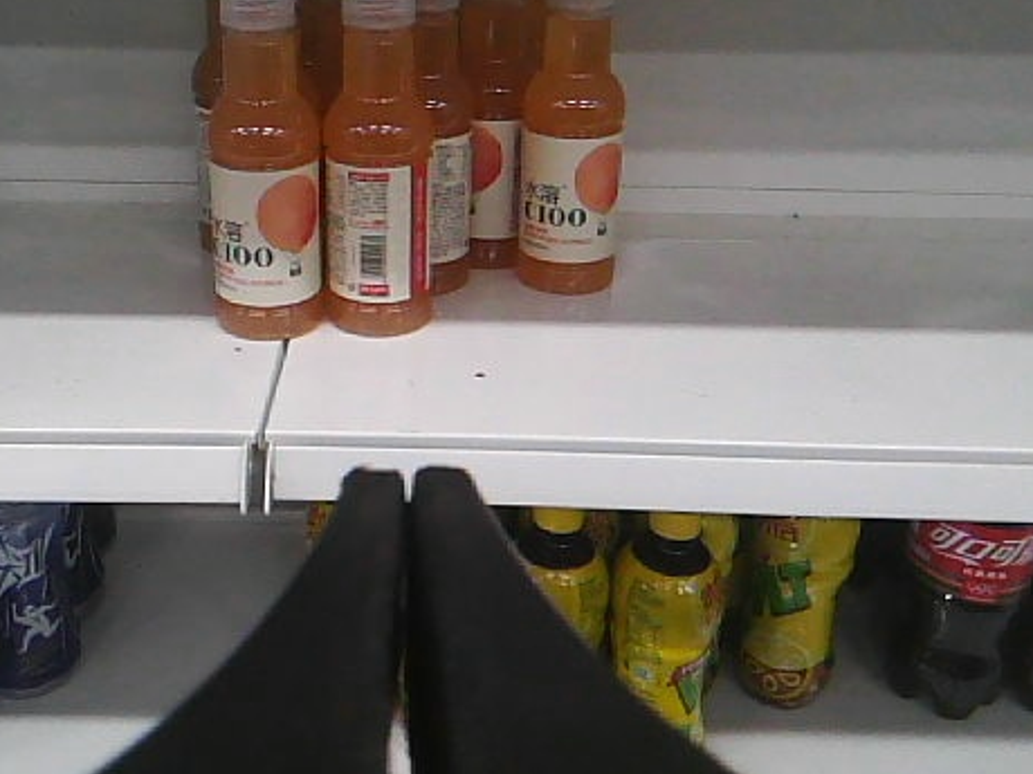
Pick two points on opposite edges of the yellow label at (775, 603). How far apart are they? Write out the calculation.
Actual size ~ 5.7 cm
Edges: (745, 597), (831, 615)
Apparent size = sqrt((831 - 745)**2 + (615 - 597)**2) = 88 px
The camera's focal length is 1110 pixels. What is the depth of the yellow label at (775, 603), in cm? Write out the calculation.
Distance = focal length * actual size / apparent size = 1110 * 5.7 / 88 = 71.9 cm
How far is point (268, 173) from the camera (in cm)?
60.8
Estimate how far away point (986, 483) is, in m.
0.545
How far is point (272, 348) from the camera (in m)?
0.640
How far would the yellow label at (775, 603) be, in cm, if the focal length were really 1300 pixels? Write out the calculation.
Distance = focal length * actual size / apparent size = 1300 * 5.7 / 88 = 84.2 cm
